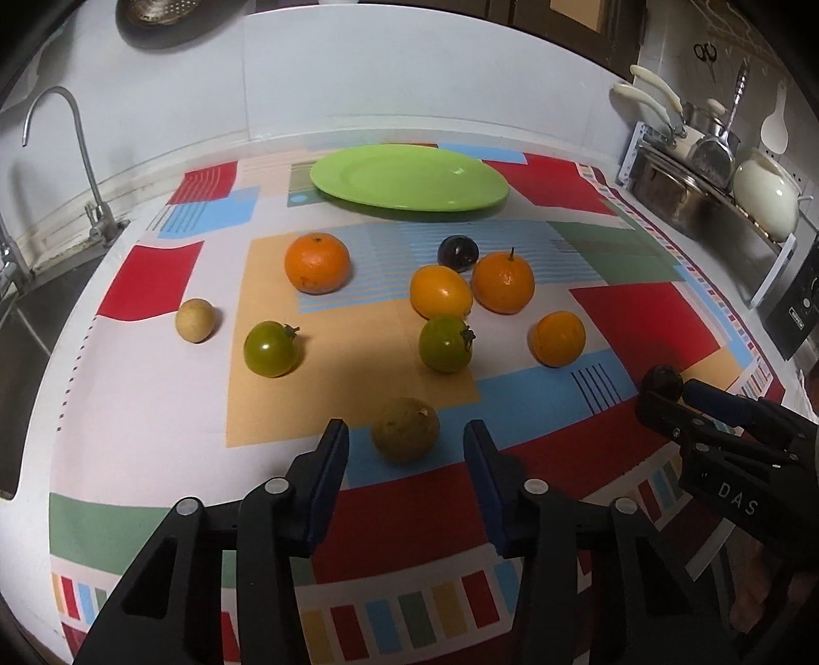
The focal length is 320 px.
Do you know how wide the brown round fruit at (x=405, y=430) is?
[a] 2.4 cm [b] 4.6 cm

a

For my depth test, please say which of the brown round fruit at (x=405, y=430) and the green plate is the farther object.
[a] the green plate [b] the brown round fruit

a

